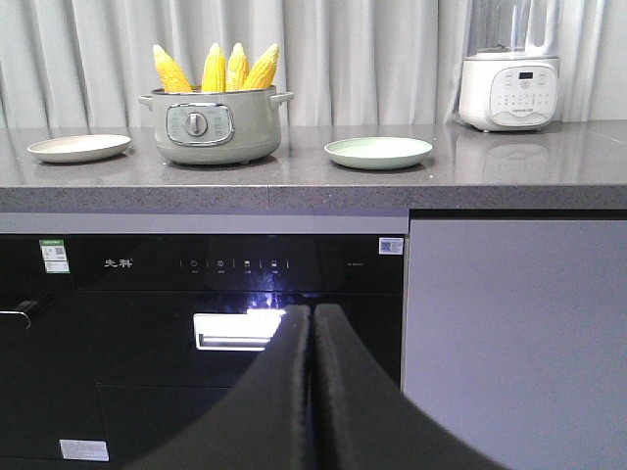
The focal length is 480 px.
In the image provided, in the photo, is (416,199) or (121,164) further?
(121,164)

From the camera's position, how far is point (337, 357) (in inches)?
3.56

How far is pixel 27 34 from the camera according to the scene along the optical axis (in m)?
1.379

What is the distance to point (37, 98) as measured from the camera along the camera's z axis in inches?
56.40

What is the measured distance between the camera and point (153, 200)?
0.815 m

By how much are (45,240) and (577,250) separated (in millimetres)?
888

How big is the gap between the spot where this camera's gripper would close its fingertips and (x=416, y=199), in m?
0.664

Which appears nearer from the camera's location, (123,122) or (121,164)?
(121,164)

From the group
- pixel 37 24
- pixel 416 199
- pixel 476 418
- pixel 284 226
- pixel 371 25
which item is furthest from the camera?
pixel 37 24

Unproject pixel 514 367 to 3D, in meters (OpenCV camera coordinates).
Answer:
(0.356, 0.260, 0.862)

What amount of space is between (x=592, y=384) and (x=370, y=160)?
553 mm

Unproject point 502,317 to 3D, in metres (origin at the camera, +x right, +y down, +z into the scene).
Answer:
(0.322, 0.166, 0.830)

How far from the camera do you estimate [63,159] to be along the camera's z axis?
3.101 ft

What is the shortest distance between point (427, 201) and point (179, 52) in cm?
88.7

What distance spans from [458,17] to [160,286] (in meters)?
1.038

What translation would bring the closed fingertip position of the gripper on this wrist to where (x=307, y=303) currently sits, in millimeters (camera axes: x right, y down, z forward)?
(-9, 120, 762)

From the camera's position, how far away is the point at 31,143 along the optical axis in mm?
1199

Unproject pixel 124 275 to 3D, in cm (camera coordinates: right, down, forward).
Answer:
(-33.4, 9.9, 87.3)

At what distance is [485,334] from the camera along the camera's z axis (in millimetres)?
844

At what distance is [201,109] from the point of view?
84.6 centimetres

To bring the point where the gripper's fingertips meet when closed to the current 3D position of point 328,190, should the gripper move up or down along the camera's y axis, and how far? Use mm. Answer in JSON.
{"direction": "up", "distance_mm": 79}

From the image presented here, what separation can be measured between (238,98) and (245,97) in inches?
0.62

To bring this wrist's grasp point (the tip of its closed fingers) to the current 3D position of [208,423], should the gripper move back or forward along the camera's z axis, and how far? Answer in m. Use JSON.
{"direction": "back", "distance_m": 0.054}

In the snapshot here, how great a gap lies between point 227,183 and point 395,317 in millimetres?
386

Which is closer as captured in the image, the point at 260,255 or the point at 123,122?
the point at 260,255

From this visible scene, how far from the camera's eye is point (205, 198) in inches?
32.24

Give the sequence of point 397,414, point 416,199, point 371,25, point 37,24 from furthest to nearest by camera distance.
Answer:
point 37,24 → point 371,25 → point 416,199 → point 397,414
